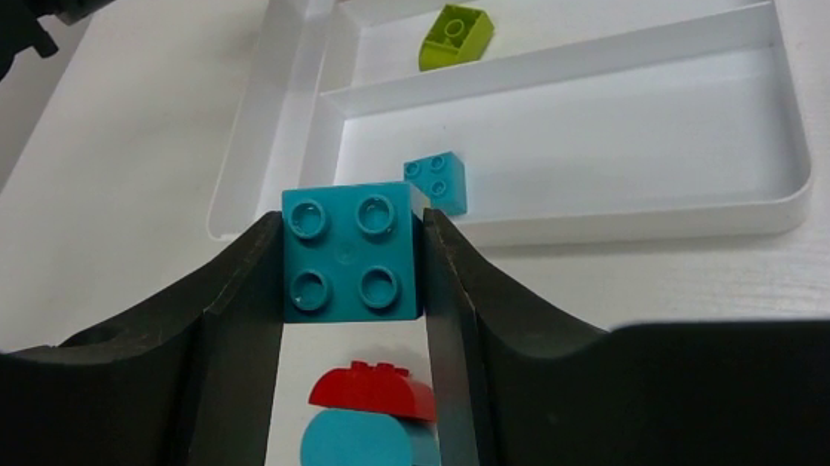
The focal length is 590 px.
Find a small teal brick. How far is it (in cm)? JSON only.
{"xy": [434, 177], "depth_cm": 33.4}
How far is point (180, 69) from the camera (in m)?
0.580
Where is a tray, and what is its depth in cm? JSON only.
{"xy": [612, 221], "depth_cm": 27.1}
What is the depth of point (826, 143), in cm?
26.1
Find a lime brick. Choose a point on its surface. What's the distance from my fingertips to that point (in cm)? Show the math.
Where the fingertips would meet: at (356, 224), depth ≈ 14.9 cm
Lime brick: at (456, 36), depth ≈ 37.4 cm
Ahead = object depth − fingertip depth = 37.4 − 14.9 = 22.5 cm
Right of the fingertips ≈ 5.6 cm
Down from the fingertips ≈ -9.0 cm
Straight-line distance = √(ahead² + right² + down²) = √(22.5² + 5.6² + (-9.0)²) = 24.9 cm
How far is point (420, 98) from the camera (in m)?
0.384
